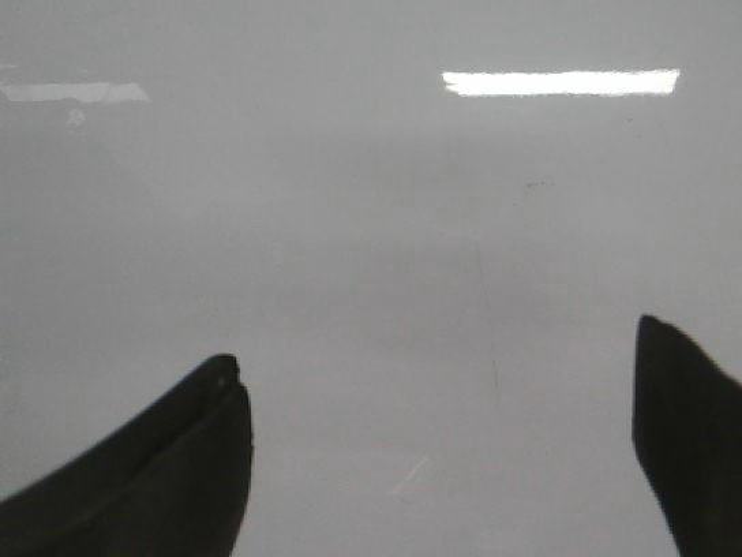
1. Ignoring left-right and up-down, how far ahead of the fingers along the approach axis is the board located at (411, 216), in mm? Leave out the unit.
219
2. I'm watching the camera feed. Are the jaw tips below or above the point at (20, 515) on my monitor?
above
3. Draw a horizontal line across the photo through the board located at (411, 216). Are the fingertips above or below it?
below
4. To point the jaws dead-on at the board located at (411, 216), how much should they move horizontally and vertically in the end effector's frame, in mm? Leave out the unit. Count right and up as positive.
(-15, -49)
